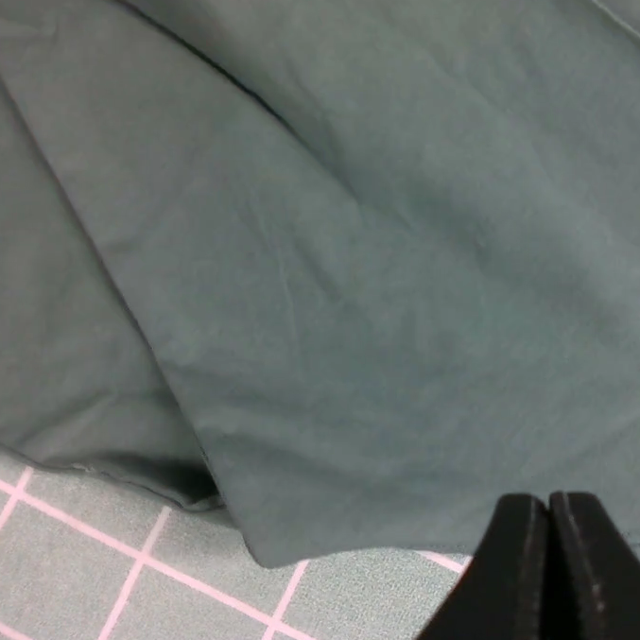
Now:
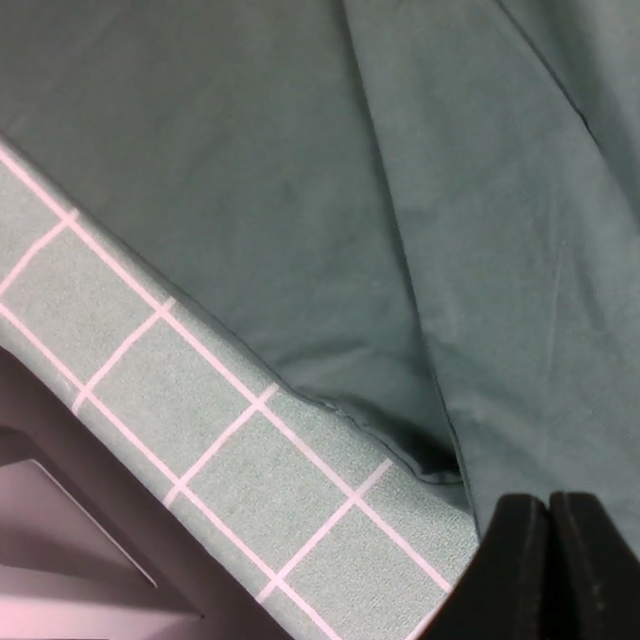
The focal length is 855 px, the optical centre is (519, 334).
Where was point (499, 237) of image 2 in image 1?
[211, 243]
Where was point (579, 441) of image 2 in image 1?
[347, 419]
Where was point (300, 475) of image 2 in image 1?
[79, 552]
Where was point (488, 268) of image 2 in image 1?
[208, 276]
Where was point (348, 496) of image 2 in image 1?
[135, 558]
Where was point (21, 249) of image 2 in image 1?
out of view
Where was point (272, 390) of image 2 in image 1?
[28, 475]
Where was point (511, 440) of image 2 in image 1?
[276, 440]
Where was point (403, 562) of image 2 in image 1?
[211, 609]
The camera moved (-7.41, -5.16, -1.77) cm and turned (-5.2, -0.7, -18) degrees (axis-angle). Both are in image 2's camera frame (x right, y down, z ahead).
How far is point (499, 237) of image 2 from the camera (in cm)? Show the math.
Same point in image 1: (211, 243)
Lens distortion: small
With the camera's turn undone = (211, 243) rotated by (5.2, 0.7, 18) degrees = (273, 74)
Disparity in x = 273 - 499 = -226 px
Pixels from centre = 273 - 519 = -246 px
Depth = (focal length · move right - pixels from centre · move ahead) / disparity = (855 · (-7.41) - (-246) · (-1.77)) / (-226) = (-6335.55 - 435.42) / (-226) = -6770.97 / (-226) = 30.0 cm
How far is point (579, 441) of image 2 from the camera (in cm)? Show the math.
Same point in image 1: (347, 419)
Lens distortion: small
With the camera's turn undone = (347, 419) rotated by (5.2, 0.7, 18) degrees = (352, 287)
Disparity in x = 352 - 579 = -227 px
Pixels from centre = 352 - 519 = -167 px
Depth = (focal length · move right - pixels from centre · move ahead) / disparity = (855 · (-7.41) - (-167) · (-1.77)) / (-227) = (-6335.55 - 295.59) / (-227) = -6631.14 / (-227) = 29.2 cm
